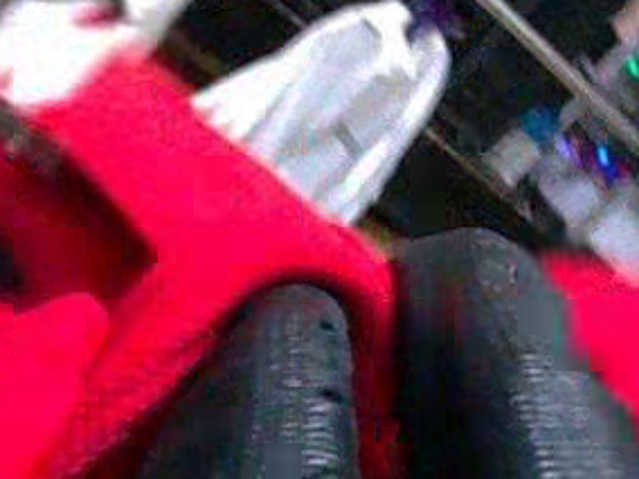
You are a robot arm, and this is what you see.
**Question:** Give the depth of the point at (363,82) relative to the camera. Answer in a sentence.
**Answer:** The z-distance from the camera to the point at (363,82) is 0.931 metres.

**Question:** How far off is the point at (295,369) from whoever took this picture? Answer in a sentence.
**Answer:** The depth at the point at (295,369) is 0.069 metres.

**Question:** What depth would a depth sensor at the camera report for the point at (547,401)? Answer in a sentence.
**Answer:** The estimated depth of the point at (547,401) from the camera is 0.065 metres.

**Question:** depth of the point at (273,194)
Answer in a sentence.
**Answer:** The distance from the camera to the point at (273,194) comes out to 0.102 metres.

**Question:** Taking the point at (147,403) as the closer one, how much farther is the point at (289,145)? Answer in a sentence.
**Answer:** With the point at (147,403) set to zero depth, the point at (289,145) sits at 0.861 metres.

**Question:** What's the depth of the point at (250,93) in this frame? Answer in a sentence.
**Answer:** The point at (250,93) appears at a camera distance of 0.905 metres.

